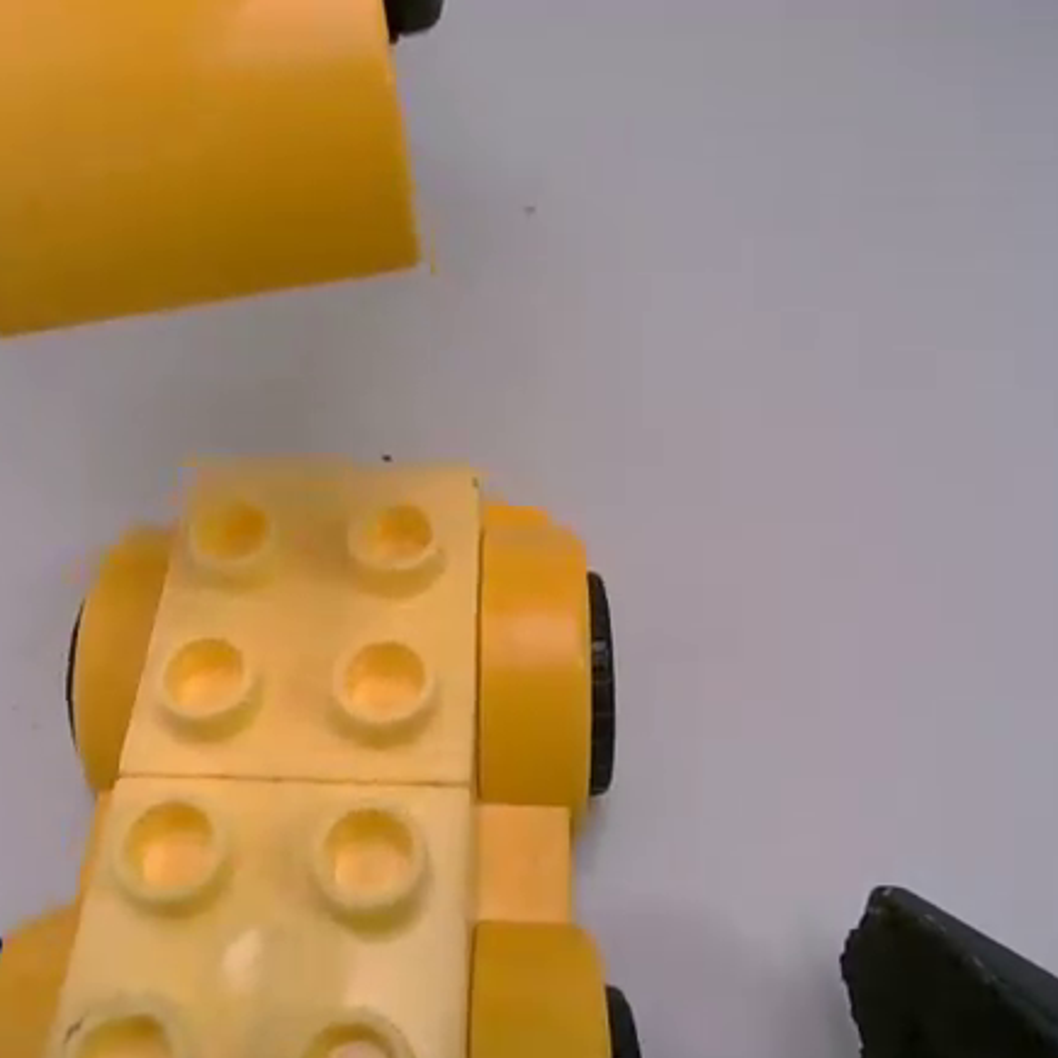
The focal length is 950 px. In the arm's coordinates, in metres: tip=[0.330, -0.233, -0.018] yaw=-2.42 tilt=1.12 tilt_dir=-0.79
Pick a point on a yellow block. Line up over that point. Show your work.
Yellow block: at (117, 156)
Spot straight below the gripper: (417, 937)
Gap right in the picture ≈ -0.011 m
Gap up in the picture ≈ 0.031 m
Picture right, in the arm's axes = (cos(yaw), sin(yaw)) = (cos(-2.42), sin(-2.42)) = (-0.751, -0.661)
Picture up, in the arm's axes = (-sin(yaw), cos(yaw)) = (0.661, -0.751)
Move = gap right * picture right + gap up * picture up = -0.011 * (-0.751, -0.661) + 0.031 * (0.661, -0.751) = (0.029, -0.016) m
Goal = tip + move = (0.330, -0.233) + (0.029, -0.016) = (0.359, -0.249) m
Length of the move = sqrt(0.029^2 + (-0.016)^2) = 0.033 m
Lined up already (within 0.02 m)? 0.033 >= 0.02, so no
